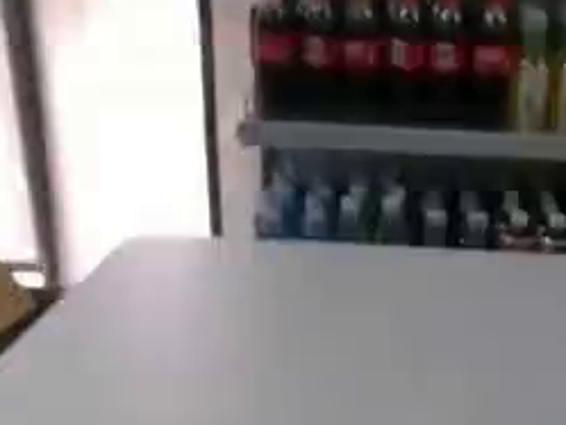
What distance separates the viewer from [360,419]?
1.094 ft

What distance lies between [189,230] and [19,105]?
0.525 meters

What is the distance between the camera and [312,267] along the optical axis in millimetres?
509

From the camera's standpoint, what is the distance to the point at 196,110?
2020 mm

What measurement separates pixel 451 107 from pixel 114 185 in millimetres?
1131

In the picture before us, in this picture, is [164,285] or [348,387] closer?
[348,387]

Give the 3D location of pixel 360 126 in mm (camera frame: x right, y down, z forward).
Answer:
(132, -141, 1258)

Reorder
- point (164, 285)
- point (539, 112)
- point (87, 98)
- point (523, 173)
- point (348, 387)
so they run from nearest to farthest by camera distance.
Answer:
point (348, 387) < point (164, 285) < point (539, 112) < point (523, 173) < point (87, 98)

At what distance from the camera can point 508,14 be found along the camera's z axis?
124.3 cm

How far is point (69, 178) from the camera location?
2.144 m

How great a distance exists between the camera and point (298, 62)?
4.219 feet

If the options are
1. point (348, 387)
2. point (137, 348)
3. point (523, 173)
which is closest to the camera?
point (348, 387)

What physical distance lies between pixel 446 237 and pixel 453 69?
300 millimetres

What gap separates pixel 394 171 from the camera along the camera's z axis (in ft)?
4.833

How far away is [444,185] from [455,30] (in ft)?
1.109

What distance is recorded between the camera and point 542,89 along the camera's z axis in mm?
1223

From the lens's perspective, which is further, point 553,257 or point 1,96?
point 1,96

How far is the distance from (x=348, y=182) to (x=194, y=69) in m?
0.702

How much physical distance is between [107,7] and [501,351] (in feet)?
5.837

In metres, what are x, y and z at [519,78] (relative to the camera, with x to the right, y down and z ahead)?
(0.392, -0.222, 1.225)

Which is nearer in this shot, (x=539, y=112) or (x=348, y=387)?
(x=348, y=387)

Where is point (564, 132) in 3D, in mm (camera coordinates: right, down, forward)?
(477, -136, 1234)

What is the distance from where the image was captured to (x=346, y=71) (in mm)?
1268
